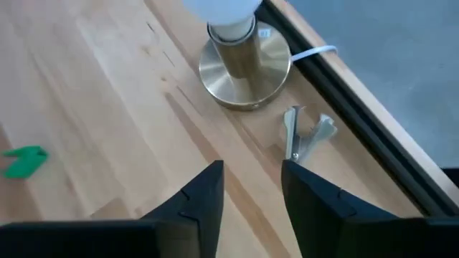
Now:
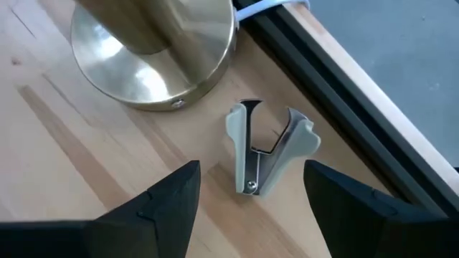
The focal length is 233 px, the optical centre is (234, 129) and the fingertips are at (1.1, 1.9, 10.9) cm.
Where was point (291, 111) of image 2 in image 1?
[321, 115]
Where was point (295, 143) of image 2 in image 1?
[321, 131]
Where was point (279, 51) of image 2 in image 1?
[316, 79]
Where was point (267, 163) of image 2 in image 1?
[305, 143]
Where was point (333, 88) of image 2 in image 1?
[347, 102]
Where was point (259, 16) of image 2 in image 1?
[305, 59]
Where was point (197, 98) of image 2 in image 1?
[264, 104]
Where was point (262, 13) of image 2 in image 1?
[307, 57]
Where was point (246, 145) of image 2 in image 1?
[293, 132]
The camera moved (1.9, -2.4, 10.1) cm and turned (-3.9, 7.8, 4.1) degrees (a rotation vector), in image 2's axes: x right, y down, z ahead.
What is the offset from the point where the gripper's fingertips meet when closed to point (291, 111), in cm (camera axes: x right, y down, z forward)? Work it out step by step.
In image 1: (321, 115)
Lens distortion: small, but the shift is too small to rely on once the turn is undone
Depth: about 12.3 cm
Right of the camera = (x - centre x) * depth / focal length = (291 - 234) * 12.3 / 233 = 3.0 cm
Down from the camera = (y - centre y) * depth / focal length = (111 - 129) * 12.3 / 233 = -1.0 cm
Offset = (right, down, depth) - fingertips = (3.0, -1.0, 12.3) - (1.1, 1.9, 10.9) = (1.9, -2.9, 1.4) cm
If I closed now, would that point be between the fingertips? no
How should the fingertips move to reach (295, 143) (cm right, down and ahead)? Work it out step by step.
In image 1: (321, 131)
Lens distortion: small
With the camera's turn undone = (321, 131) rotated by (3.9, -7.8, -4.1) degrees = (286, 110)
Shift in y = 110 - 143 = -33 px
Pixels from centre = 110 - 129 = -19 px
Depth = (focal length * move down - pixels from centre * move ahead) / shift = (233 * (-2.4) - (-19) * 10.1) / (-33) = (-559.2 - (-191.9)) / (-33) = -367.3 / (-33) = 11.1 cm
Right of the camera = (x - centre x) * depth / focal length = (295 - 234) * 11.1 / 233 = 2.9 cm
Down from the camera = (y - centre y) * depth / focal length = (143 - 129) * 11.1 / 233 = 0.7 cm
Offset = (right, down, depth) - fingertips = (2.9, 0.7, 11.1) - (1.1, 1.9, 10.9) = (1.8, -1.2, 0.2) cm
If I closed now, would that point be between the fingertips? maybe
